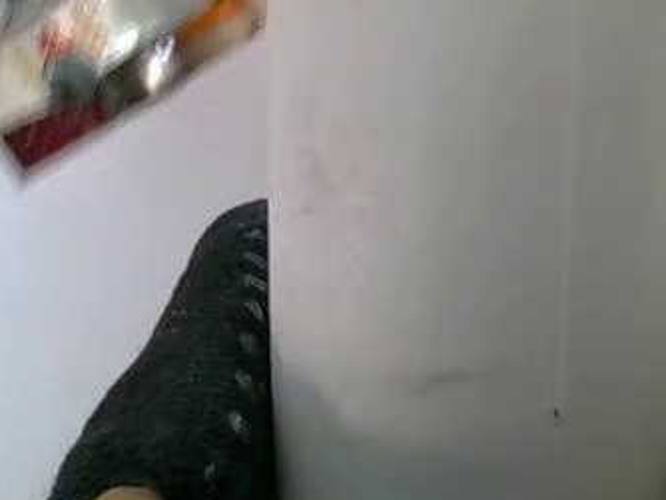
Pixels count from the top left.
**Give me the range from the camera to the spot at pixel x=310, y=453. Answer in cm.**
6.3 centimeters

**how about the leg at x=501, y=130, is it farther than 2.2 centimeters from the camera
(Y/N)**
Y

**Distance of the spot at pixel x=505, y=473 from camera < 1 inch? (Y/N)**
N

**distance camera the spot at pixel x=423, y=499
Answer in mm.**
59 millimeters

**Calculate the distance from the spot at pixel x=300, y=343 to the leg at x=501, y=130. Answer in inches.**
0.9 inches

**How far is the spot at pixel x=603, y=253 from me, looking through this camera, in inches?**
2.2 inches

